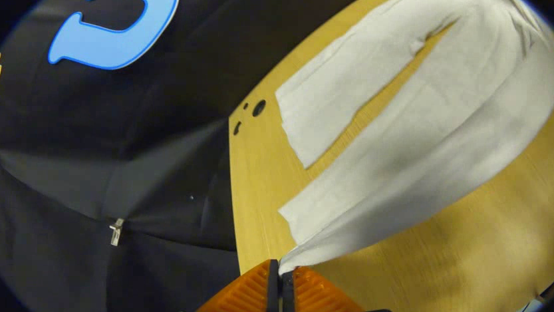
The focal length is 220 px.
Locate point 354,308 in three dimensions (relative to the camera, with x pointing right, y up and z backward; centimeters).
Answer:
(3.6, -7.9, -6.9)

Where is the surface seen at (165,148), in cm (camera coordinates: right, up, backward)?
(-36.5, 3.2, -62.9)

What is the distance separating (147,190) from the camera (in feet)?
1.96

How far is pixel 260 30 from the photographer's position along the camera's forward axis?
17.87 inches

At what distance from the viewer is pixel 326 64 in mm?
390

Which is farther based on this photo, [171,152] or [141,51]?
[171,152]

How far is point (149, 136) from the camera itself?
0.58m

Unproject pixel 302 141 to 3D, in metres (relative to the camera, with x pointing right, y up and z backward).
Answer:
(0.045, 0.029, -0.367)

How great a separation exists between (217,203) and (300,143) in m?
0.48

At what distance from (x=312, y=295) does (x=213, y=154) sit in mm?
674

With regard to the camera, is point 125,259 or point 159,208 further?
point 159,208

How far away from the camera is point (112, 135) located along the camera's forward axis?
50.9 centimetres

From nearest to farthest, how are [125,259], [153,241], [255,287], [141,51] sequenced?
[255,287]
[141,51]
[125,259]
[153,241]

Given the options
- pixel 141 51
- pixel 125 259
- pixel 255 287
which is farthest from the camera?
pixel 125 259

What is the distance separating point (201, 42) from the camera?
0.42m

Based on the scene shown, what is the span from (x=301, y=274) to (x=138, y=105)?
0.60 metres

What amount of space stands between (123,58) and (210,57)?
0.745 ft

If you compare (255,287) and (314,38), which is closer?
(255,287)

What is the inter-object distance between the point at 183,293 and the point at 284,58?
0.86 metres

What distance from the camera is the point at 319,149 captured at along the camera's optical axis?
326 mm

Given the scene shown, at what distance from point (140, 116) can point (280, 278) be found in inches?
23.91

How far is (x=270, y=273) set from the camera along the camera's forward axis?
0.361 ft

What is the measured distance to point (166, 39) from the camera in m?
0.38
